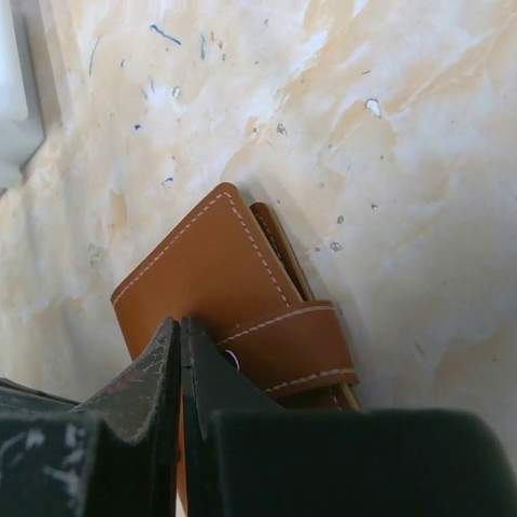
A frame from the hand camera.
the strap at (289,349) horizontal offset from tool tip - 1.1in to the right
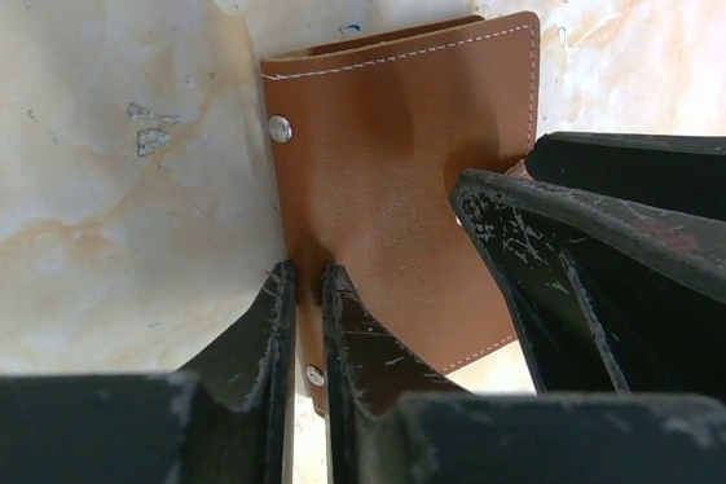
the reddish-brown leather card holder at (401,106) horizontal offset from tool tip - 0.9in to the right
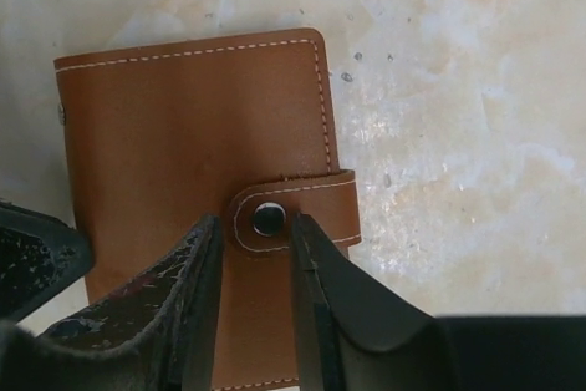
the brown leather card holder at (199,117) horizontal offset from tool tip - 0.6in to the left
